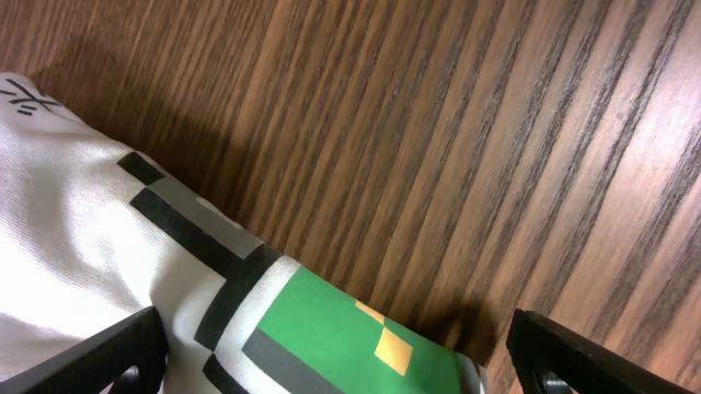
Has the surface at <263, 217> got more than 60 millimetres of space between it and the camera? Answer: Yes
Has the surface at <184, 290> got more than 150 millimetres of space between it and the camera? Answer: No
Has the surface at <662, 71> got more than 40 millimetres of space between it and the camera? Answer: Yes
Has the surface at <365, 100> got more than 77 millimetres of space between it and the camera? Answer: Yes
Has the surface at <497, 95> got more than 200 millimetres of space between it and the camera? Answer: No
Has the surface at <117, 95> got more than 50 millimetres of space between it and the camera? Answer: Yes
